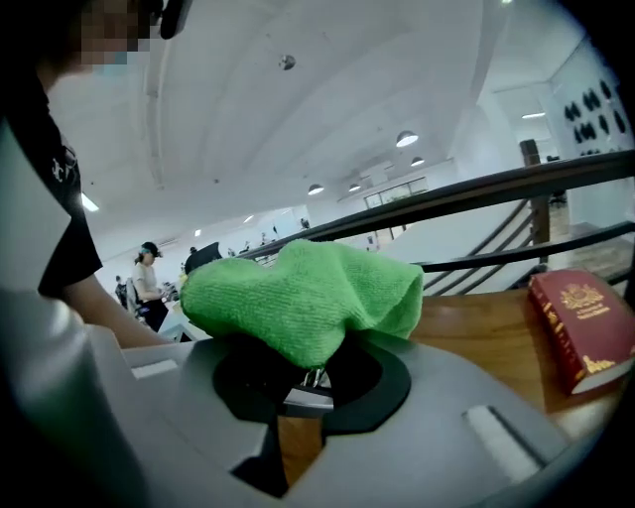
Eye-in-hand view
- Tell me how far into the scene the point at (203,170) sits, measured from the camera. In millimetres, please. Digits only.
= 2825
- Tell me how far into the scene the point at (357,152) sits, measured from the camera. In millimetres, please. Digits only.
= 4313
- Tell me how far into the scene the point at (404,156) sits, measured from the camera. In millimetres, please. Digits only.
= 4369
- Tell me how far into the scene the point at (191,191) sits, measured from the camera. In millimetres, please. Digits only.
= 2867
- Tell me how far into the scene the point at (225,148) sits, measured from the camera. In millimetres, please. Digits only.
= 2663
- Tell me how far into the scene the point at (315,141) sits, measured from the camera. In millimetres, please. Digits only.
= 3451
